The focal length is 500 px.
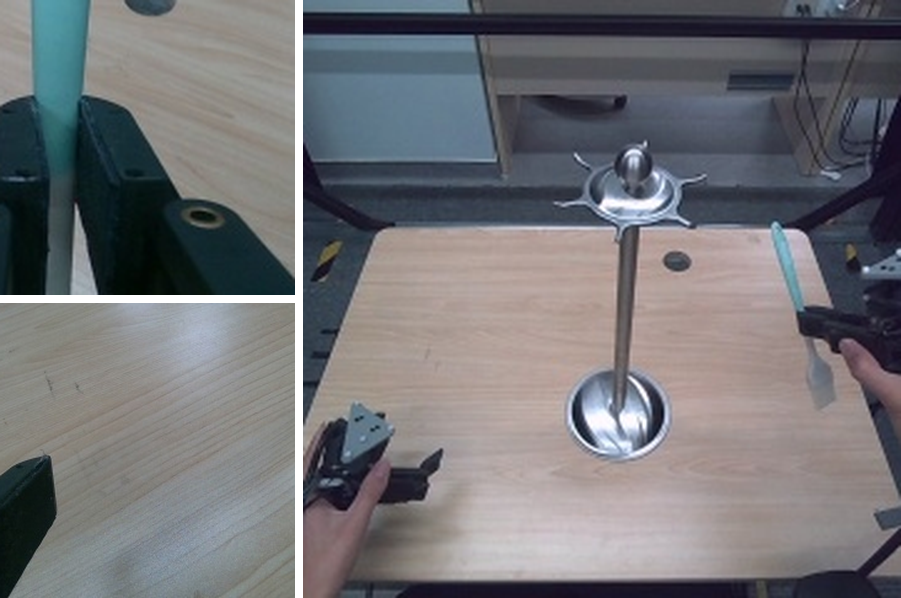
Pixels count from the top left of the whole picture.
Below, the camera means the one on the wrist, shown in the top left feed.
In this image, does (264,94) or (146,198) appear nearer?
(146,198)

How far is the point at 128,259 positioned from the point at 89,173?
0.018 metres

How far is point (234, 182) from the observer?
40.0 centimetres

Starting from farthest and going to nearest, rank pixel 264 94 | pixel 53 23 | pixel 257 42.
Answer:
pixel 257 42
pixel 264 94
pixel 53 23

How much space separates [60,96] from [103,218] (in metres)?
0.026

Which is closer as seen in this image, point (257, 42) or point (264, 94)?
point (264, 94)

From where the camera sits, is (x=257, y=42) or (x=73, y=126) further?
(x=257, y=42)

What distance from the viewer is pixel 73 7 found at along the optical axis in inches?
3.27

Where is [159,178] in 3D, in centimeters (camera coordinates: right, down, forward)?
(0.2, 0.5, 7.9)

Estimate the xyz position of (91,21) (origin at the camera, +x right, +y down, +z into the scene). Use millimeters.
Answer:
(-52, -120, 466)

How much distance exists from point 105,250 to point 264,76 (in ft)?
1.305

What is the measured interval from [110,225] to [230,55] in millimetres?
405

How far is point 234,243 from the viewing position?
7.0 cm

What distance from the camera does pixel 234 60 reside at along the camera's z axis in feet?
1.523

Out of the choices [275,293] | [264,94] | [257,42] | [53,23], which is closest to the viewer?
[275,293]

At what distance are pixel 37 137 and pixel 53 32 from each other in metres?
0.019

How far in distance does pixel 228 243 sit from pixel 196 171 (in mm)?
331

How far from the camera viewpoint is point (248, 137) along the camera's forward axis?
0.423 m

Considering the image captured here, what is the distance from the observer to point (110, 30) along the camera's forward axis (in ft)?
1.520

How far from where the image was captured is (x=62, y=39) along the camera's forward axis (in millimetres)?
86

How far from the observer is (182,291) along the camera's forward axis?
0.069 metres

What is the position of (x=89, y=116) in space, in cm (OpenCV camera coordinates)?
(-1.1, -0.6, 9.7)

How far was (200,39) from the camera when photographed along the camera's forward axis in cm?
47.2
